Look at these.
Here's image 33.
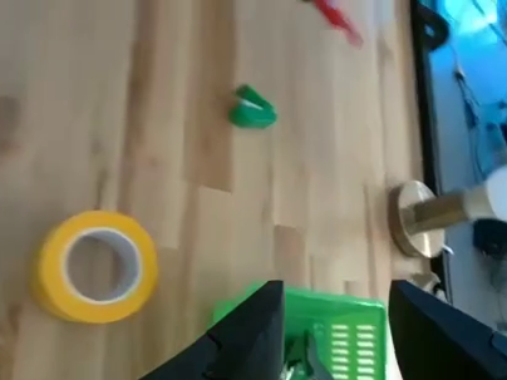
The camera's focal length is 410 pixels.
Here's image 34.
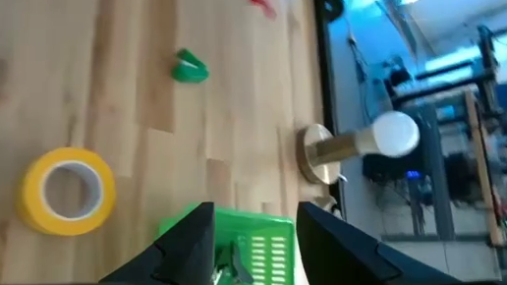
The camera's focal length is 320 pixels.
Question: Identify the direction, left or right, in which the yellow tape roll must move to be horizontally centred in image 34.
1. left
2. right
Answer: 2

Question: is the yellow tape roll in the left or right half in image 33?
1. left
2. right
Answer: 1

